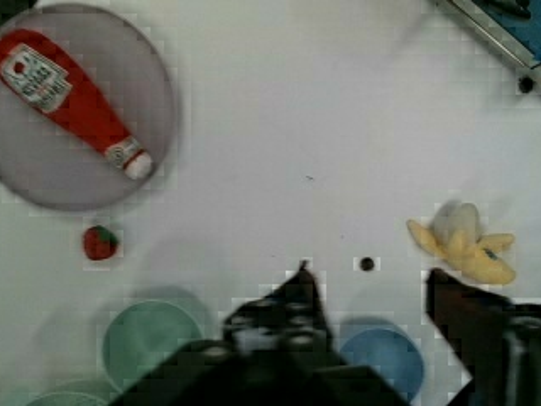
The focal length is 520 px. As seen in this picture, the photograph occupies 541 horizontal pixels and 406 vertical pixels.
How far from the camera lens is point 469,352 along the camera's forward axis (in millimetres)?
144

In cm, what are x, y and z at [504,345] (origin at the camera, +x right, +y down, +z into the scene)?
(5.4, 3.3, 12.2)

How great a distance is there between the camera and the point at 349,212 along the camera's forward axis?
614mm

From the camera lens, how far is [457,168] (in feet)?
1.994

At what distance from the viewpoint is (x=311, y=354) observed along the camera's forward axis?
0.340 feet

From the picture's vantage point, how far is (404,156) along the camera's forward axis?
0.608m

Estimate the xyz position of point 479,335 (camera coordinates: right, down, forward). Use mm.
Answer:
(54, 35, 137)

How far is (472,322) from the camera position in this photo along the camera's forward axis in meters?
0.141

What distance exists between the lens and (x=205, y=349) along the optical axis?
0.352 ft

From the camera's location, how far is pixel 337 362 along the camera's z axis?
0.308ft

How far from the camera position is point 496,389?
12.7 centimetres
